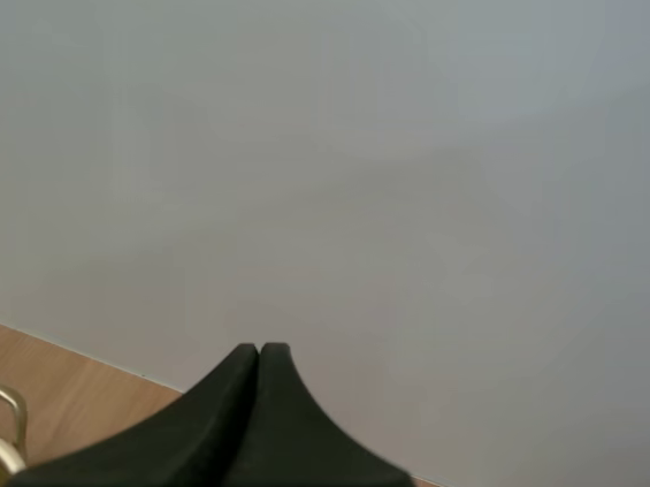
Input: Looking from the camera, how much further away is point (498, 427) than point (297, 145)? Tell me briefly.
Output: Estimated 0.101 metres.
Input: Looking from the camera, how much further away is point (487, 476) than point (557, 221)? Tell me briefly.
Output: Estimated 0.156 metres.
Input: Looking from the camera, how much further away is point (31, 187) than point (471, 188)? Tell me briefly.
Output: Estimated 0.086 metres.
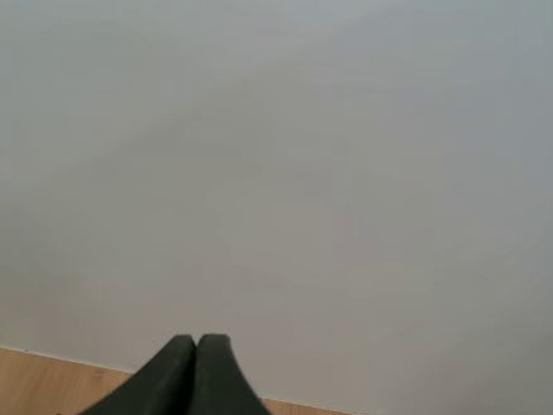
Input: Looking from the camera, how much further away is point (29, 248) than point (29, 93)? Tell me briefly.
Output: Estimated 0.068 metres.
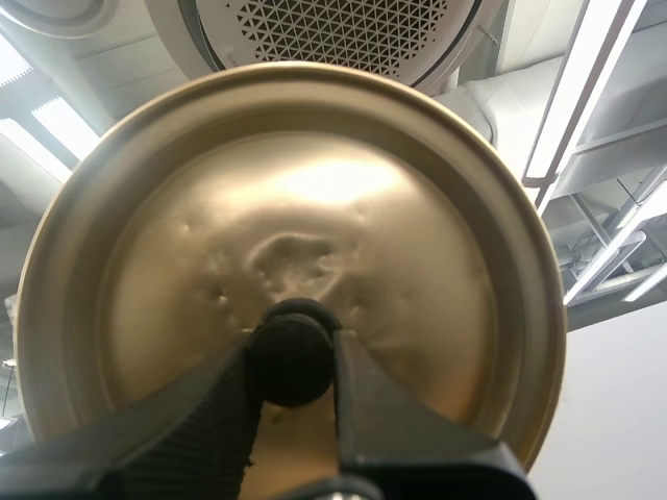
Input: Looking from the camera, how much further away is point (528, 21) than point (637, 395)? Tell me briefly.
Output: Estimated 1.582 metres.
